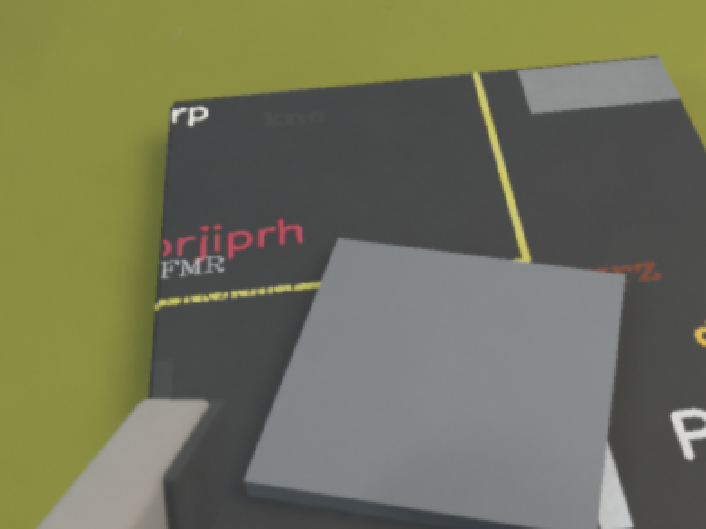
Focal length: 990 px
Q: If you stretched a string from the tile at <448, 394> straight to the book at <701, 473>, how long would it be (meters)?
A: ~0.046 meters
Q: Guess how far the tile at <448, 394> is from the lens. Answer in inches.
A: ~6.8 inches
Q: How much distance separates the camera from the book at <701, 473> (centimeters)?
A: ~16.1 centimeters
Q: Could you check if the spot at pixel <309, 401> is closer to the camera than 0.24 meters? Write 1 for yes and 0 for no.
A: 1
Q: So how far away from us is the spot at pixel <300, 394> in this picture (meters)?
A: ~0.176 meters
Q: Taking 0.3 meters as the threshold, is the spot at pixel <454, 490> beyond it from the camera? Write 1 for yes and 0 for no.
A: 0
